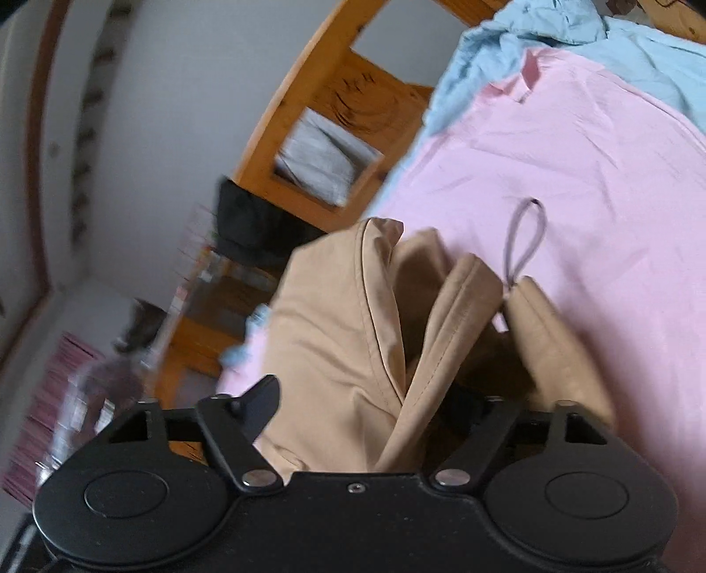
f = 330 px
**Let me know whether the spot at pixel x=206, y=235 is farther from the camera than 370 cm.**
No.

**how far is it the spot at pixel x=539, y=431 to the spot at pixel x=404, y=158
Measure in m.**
0.517 m.

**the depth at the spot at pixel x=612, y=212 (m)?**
0.157 m.

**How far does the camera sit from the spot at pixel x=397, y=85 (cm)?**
42.3 cm.

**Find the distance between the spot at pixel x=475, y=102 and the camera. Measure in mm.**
353 mm.

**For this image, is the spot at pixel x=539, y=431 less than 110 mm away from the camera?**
Yes.

